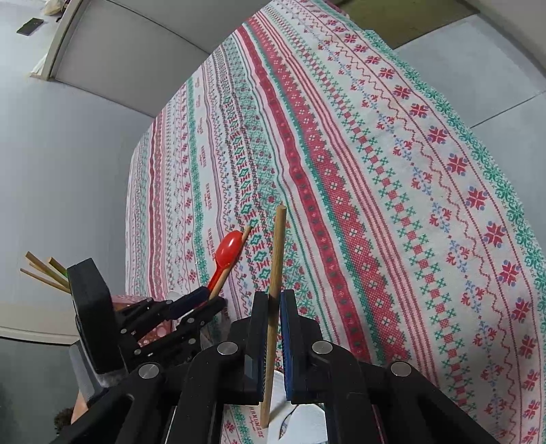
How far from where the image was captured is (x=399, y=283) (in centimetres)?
14.8

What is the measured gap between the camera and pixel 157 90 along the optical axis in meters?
0.77

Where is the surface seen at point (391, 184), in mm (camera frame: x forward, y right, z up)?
(161, 90, 31)

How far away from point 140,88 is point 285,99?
824 mm

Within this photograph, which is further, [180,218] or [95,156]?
[95,156]

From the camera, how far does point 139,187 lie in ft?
1.52

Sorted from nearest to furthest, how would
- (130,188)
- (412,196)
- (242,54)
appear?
(412,196) < (242,54) < (130,188)

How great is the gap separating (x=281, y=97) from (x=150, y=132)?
0.41 metres

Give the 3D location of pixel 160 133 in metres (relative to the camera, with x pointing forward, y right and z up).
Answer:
(0.453, -0.241, 0.200)

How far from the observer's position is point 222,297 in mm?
251

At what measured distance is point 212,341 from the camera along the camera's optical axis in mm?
252

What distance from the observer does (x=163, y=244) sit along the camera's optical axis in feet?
1.17

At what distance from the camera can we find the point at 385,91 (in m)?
0.17

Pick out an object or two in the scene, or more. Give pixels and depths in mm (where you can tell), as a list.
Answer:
- red plastic spoon (229, 247): 249 mm
- pink perforated basket (161, 332)
- wooden chopstick (245, 233): 244 mm

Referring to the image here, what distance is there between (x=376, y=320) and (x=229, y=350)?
0.409ft

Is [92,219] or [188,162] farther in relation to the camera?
[92,219]

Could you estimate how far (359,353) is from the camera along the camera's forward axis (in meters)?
0.15

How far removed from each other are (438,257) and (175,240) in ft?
1.07
